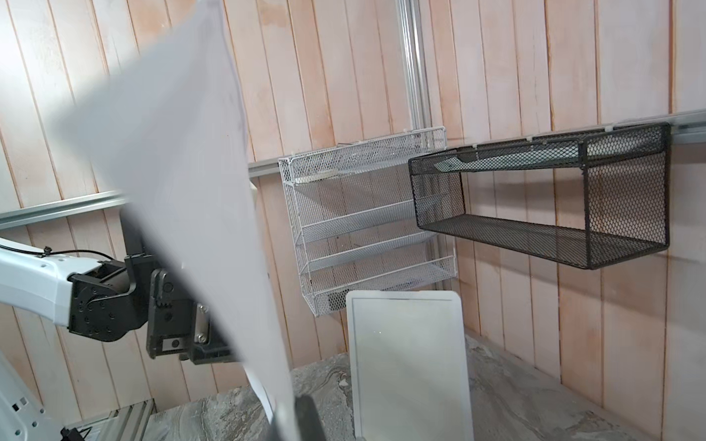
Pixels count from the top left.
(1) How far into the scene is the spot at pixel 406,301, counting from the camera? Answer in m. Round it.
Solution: 0.51
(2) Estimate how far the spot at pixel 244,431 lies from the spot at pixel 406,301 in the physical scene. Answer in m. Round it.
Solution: 0.36
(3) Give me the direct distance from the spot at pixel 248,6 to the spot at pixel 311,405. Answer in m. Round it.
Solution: 0.77
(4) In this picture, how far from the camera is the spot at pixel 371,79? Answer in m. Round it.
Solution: 0.78
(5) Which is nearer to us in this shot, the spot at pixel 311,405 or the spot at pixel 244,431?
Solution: spot at pixel 311,405
